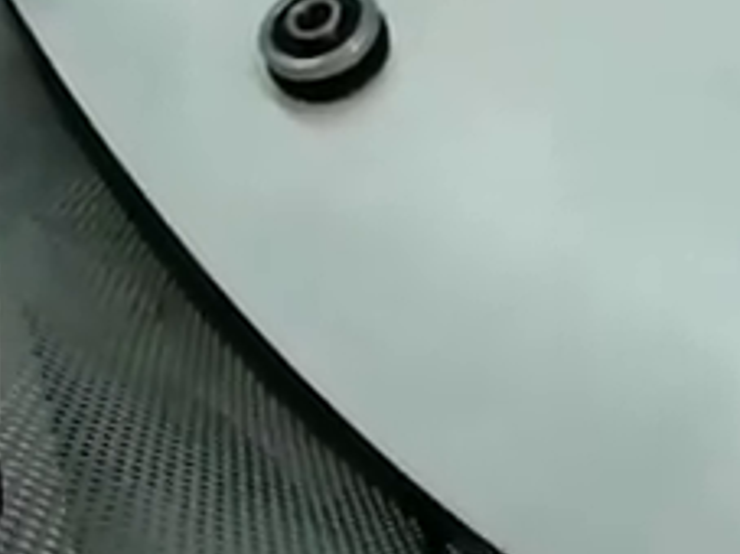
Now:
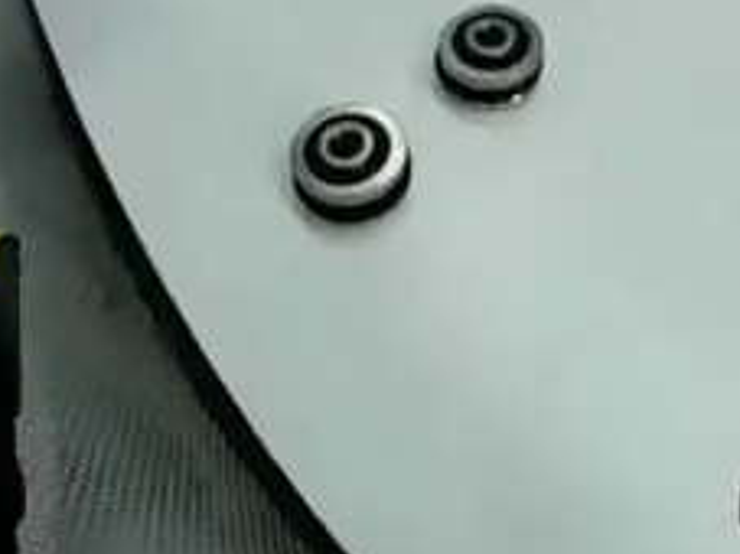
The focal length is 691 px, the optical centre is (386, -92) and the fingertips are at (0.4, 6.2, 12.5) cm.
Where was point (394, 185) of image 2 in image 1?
[369, 51]
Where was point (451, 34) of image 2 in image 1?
out of view
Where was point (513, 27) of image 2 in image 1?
out of view
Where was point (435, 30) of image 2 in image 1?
out of view
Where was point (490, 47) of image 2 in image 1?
out of view
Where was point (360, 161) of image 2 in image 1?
[329, 29]
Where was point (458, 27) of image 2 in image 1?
out of view
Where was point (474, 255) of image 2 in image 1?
[458, 118]
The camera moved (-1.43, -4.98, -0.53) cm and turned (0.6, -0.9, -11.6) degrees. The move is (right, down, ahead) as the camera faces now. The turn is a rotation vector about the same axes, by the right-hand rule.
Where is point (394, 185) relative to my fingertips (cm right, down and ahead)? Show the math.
Same point in image 1: (369, 51)
Lens distortion: too large to triangulate
Depth by eye ~ 22.5 cm
Right of the camera ~ 0.3 cm
Down from the camera ~ 9.6 cm
From the fingertips = (right, down, depth) - fingertips = (0.3, 9.6, 22.5) - (0.4, 6.2, 12.5) = (-0.1, 3.4, 10.0) cm
Would closing now pinch that exact spot? no
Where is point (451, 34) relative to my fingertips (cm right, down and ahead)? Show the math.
Same point in image 1: out of view, so can't triangulate
Depth by eye ~ 27.2 cm
Right of the camera = (x - centre x) * depth / focal length = (451 - 386) * 27.2 / 691 = 2.6 cm
Down from the camera = (y - centre y) * depth / focal length = (34 - (-92)) * 27.2 / 691 = 5.0 cm
From the fingertips = (right, down, depth) - fingertips = (2.6, 5.0, 27.2) - (0.4, 6.2, 12.5) = (2.2, -1.2, 14.7) cm
Would closing now pinch that exact spot? no
